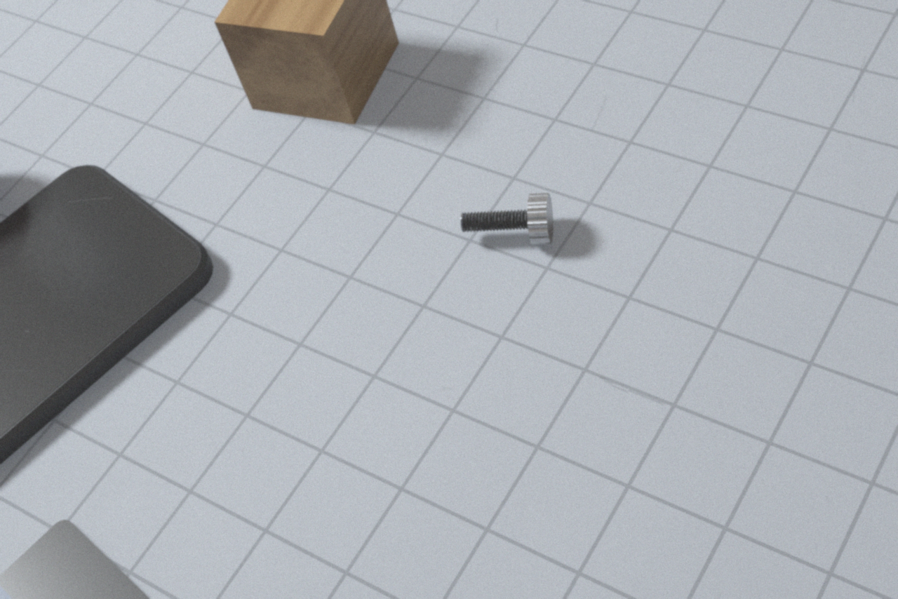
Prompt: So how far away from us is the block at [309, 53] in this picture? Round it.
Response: 39 centimetres

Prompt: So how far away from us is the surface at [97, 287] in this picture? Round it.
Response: 38 centimetres

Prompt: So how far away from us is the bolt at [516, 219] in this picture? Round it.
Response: 36 centimetres

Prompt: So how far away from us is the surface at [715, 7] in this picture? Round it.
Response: 41 centimetres

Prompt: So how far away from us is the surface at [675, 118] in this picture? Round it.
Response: 39 centimetres

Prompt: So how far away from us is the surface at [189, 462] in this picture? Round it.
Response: 35 centimetres

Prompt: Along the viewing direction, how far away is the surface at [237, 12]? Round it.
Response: 39 centimetres

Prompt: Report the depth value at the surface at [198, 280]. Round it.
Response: 38 centimetres

